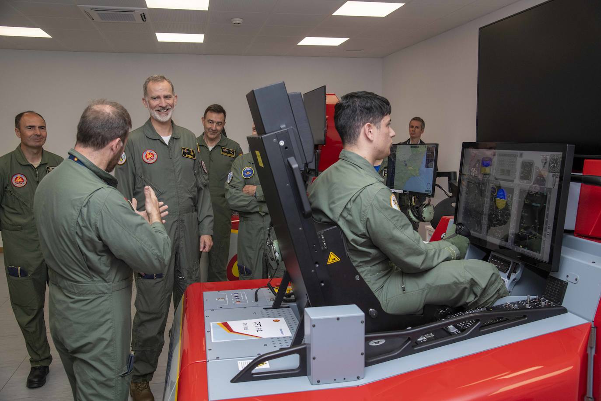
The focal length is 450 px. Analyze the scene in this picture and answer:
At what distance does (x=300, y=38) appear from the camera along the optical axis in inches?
284

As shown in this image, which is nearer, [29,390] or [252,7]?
[29,390]

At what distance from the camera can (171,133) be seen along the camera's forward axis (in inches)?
110

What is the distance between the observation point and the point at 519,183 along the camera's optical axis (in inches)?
72.6

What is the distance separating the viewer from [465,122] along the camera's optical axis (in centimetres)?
650

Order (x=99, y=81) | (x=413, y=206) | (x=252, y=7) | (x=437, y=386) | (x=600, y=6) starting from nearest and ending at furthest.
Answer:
(x=437, y=386)
(x=600, y=6)
(x=413, y=206)
(x=252, y=7)
(x=99, y=81)

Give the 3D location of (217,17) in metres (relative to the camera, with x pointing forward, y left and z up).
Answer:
(5.94, 1.09, 2.41)

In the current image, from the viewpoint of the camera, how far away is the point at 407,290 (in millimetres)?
1741

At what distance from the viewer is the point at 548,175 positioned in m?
1.69

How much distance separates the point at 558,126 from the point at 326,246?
122 cm

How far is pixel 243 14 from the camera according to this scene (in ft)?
19.0

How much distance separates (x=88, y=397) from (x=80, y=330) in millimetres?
261

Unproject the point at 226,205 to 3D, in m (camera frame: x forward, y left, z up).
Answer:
(4.67, 0.76, -0.05)

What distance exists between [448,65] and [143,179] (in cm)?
567

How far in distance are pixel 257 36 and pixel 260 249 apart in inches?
178

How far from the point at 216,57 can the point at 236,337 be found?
759cm

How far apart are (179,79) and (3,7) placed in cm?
319

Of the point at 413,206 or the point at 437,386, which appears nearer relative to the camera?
the point at 437,386

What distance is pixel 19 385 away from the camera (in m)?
2.88

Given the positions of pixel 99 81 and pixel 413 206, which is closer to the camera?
pixel 413 206

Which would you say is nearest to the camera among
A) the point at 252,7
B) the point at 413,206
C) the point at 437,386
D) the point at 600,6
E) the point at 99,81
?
the point at 437,386

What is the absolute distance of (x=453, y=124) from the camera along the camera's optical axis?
680 centimetres

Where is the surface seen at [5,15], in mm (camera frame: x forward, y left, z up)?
(5699, 3730, 2346)
